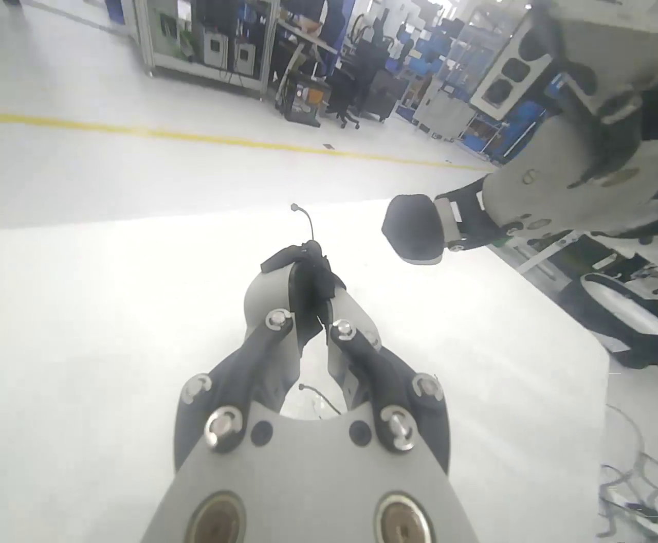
the spot at pixel 234,218 z-depth - 40.2 centimetres
the spot at pixel 286,191 → the spot at pixel 534,499 length - 173.6 centimetres
viewer distance to the spot at pixel 534,499 - 26.1 centimetres
the spot at pixel 185,310 vs the spot at pixel 50,501 nearer - The spot at pixel 50,501
the spot at pixel 154,478 depth - 17.9 centimetres
depth reading for the spot at pixel 475,390 - 33.3 centimetres
range to the spot at pixel 286,191 - 170.3 centimetres
3D dist the spot at pixel 234,218 to the spot at pixel 475,390 - 46.5 centimetres
